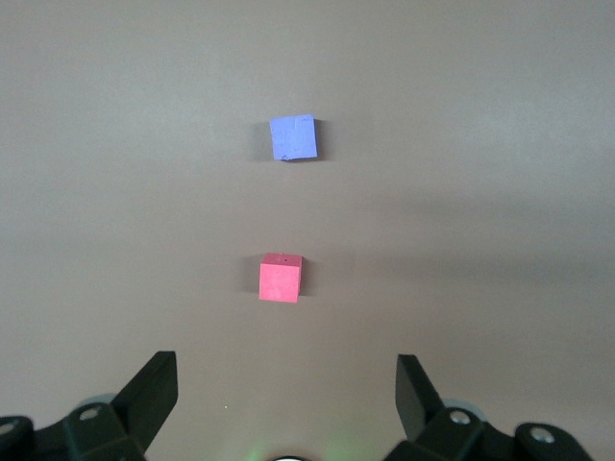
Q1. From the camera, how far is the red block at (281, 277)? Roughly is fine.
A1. 57 cm

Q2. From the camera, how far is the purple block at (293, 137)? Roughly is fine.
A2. 53 cm

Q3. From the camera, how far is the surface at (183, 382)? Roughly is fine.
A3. 68 cm

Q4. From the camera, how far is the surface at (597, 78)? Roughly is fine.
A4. 55 cm

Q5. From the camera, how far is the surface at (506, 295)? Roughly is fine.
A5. 62 cm

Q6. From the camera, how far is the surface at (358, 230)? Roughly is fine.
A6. 61 cm

